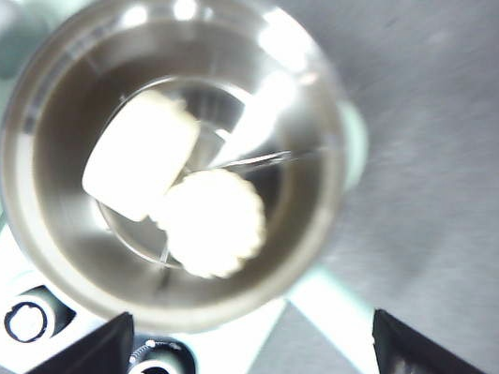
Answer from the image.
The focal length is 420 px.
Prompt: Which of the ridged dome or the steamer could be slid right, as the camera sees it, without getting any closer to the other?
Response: the ridged dome

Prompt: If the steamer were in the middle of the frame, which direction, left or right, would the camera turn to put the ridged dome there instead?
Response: right

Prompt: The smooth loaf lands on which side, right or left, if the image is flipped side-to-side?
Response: right

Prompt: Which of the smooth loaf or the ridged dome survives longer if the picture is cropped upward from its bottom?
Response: the smooth loaf

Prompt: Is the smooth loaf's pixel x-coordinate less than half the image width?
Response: yes

